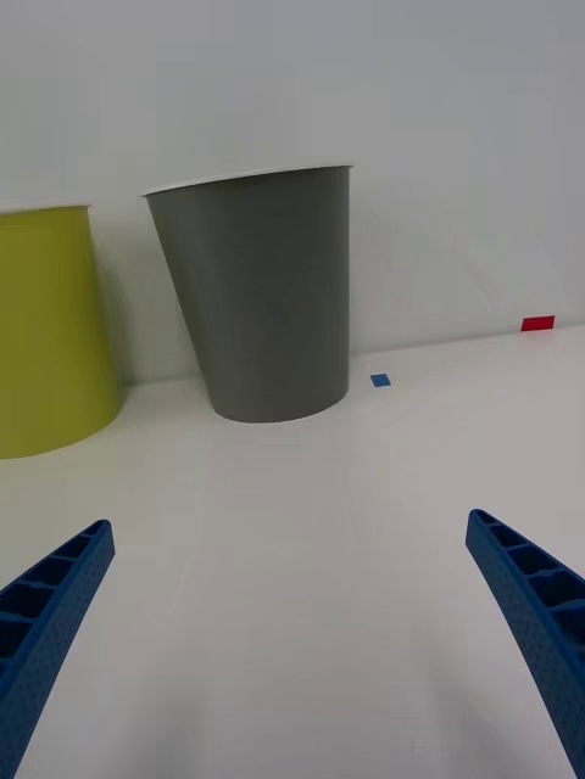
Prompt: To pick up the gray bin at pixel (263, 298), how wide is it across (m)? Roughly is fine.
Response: 0.17

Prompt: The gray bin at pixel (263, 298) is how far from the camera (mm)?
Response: 424

